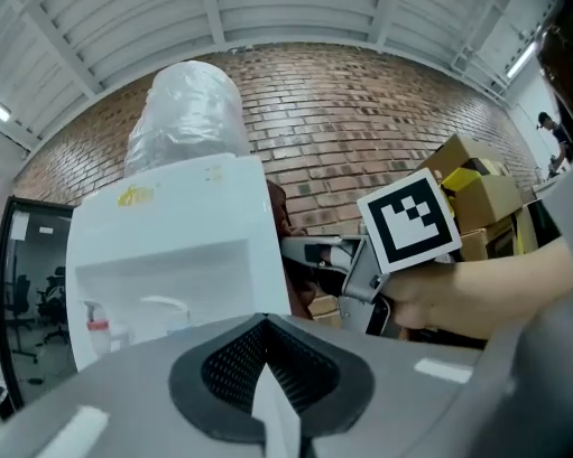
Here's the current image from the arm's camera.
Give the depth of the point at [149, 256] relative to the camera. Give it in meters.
0.132m
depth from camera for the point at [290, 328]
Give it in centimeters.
8.5cm
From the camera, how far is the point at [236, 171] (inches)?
6.4in
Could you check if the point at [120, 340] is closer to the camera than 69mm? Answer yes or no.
no
